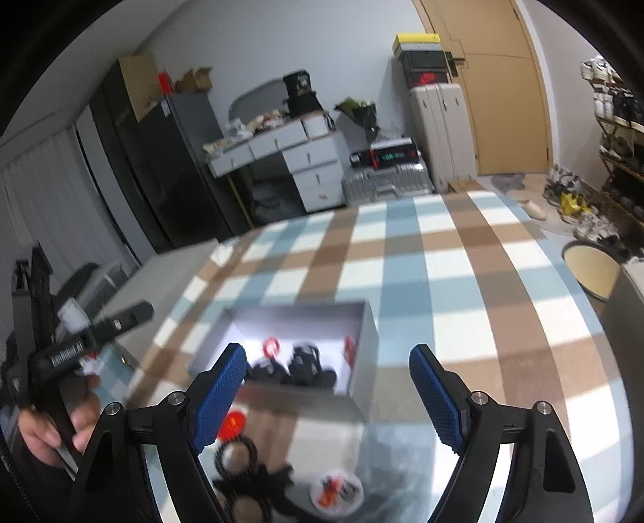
Q: Which has the larger depth value, the small white badge near (336, 488) or the spot at (264, 242)?
A: spot at (264, 242)
Q: The spot at (129, 196) or the spot at (300, 467), farther from camera?
A: spot at (129, 196)
Q: Please report the distance between the lens and the spot at (525, 180). Use centimeters. Just the number.
A: 132.9
